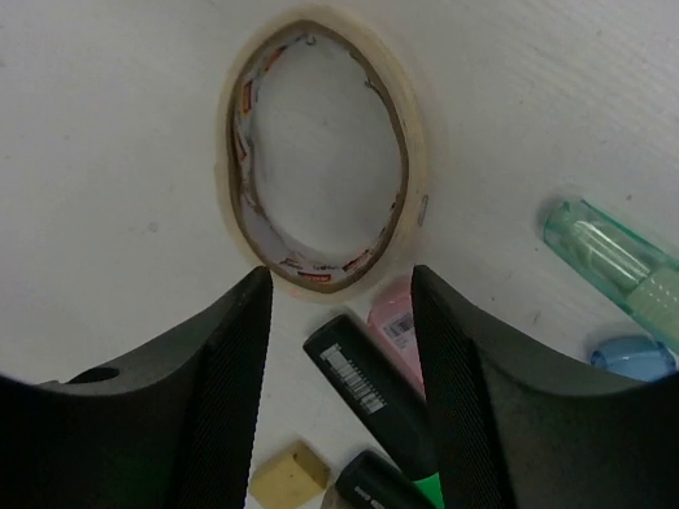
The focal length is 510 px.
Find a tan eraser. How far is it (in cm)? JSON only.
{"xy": [294, 477], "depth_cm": 22.7}
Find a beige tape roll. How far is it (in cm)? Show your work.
Location: (305, 275)
Edge pixels: (321, 7), (321, 301)
Size in the image = 301 − 7 = 294 px
True size ≈ 10.6 cm
Distance = focal length × true size / size in the image = 510 × 10.6 / 294 = 18.4 cm
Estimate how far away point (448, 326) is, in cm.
9.7
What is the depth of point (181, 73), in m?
0.196
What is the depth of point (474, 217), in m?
0.188
